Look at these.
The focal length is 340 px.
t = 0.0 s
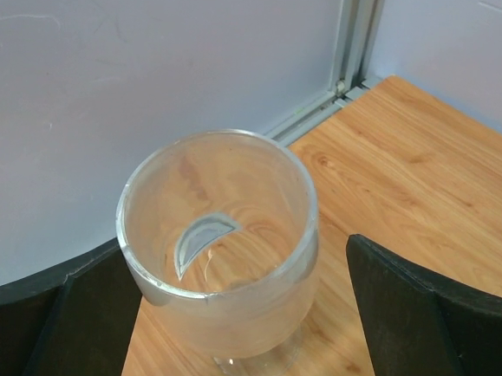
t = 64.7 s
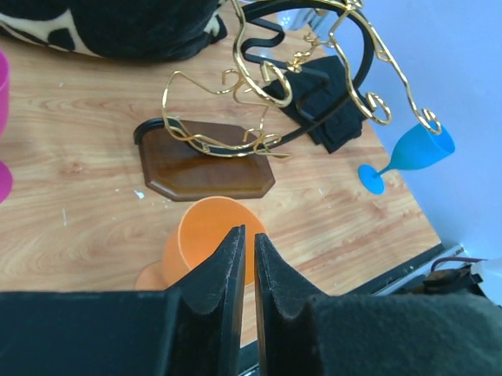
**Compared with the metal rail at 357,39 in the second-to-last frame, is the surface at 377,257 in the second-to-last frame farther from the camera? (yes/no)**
no

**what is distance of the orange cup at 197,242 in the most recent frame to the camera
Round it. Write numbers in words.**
thirty-two centimetres

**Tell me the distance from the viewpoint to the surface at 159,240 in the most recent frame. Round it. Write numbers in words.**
forty-two centimetres

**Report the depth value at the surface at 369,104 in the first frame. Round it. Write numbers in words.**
thirty-seven centimetres

